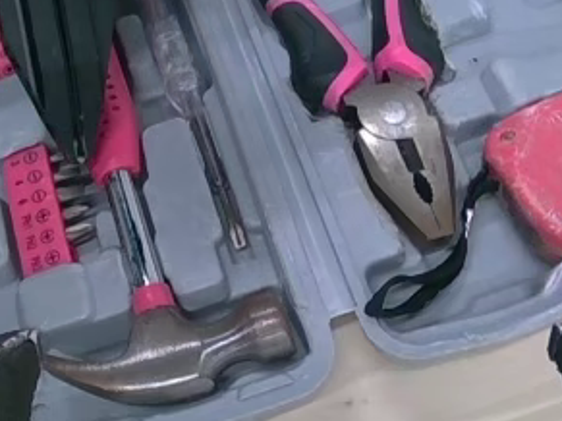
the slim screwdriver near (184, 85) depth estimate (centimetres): 25.7
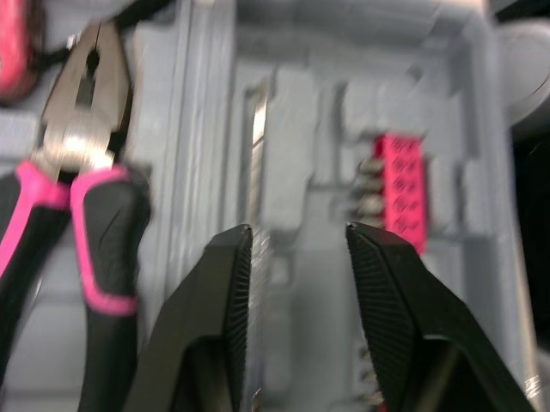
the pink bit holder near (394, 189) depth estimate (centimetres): 12.5
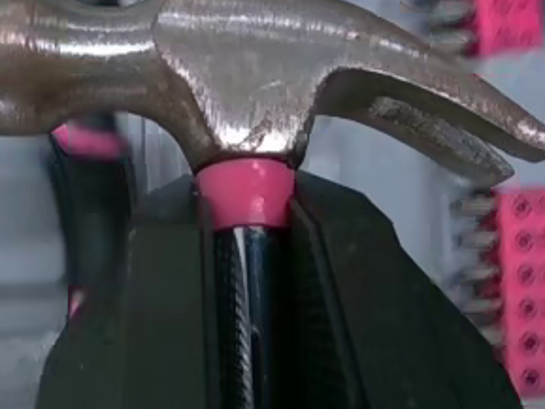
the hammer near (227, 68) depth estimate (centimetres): 8.8
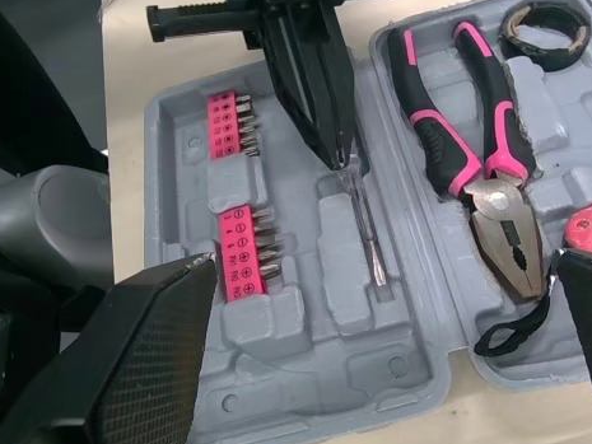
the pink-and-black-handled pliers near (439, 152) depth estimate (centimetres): 21.8
